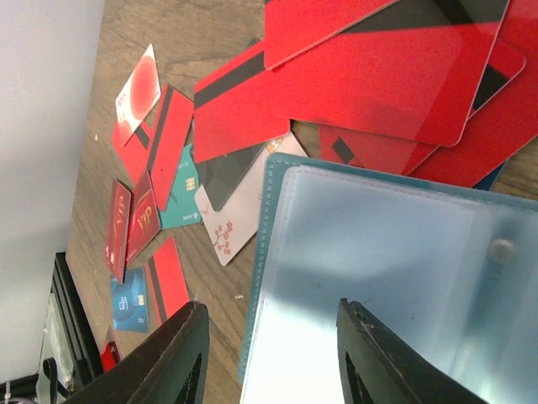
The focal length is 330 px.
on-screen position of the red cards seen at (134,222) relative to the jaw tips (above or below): above
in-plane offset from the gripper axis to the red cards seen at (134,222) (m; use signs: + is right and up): (-0.123, -0.069)
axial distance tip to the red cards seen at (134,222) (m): 0.184
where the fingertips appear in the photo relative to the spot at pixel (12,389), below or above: above
